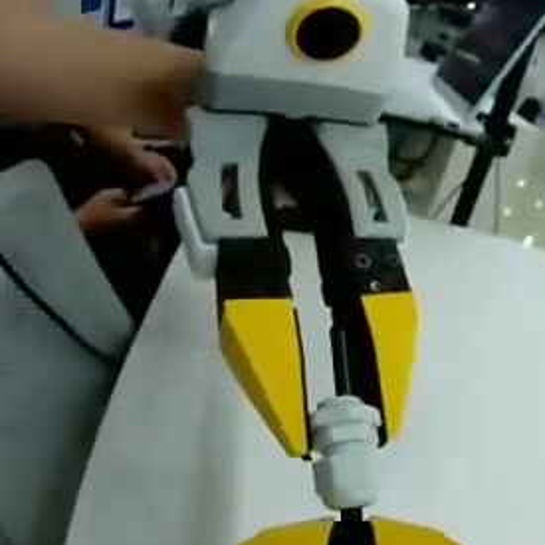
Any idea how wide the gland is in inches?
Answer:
0.7 in
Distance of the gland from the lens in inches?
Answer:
4.5 in
